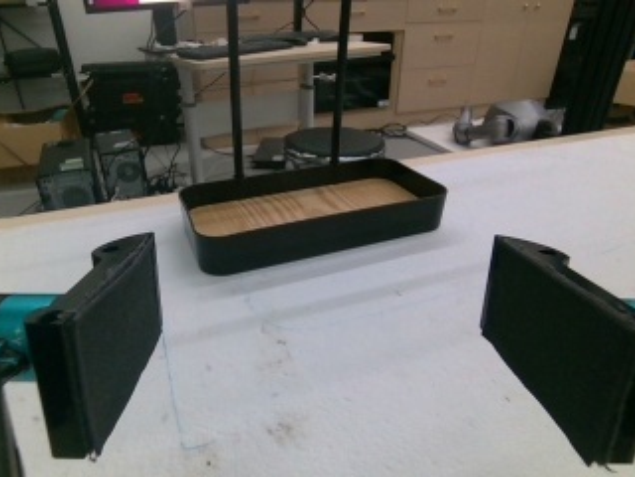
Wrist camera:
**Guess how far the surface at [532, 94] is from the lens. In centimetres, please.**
About 316 centimeters

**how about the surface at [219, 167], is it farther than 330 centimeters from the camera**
Nope

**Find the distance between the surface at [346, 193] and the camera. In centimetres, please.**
About 39 centimeters

